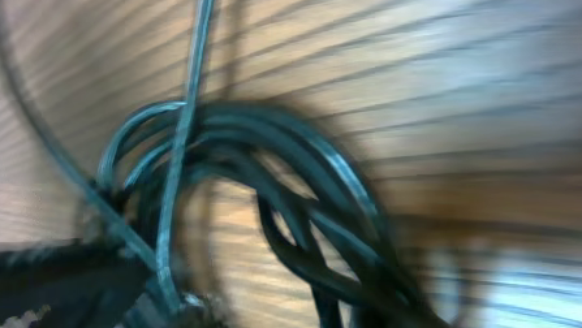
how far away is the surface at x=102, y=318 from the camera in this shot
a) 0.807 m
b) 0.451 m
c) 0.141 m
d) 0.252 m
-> c
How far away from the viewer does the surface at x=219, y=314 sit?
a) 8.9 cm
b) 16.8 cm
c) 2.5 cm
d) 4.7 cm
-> b
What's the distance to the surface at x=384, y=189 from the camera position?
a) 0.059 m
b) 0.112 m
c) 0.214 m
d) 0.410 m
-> b
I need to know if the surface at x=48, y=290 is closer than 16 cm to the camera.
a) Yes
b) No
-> a
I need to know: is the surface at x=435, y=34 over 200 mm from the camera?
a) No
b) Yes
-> a
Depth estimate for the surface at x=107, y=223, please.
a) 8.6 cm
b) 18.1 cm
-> b
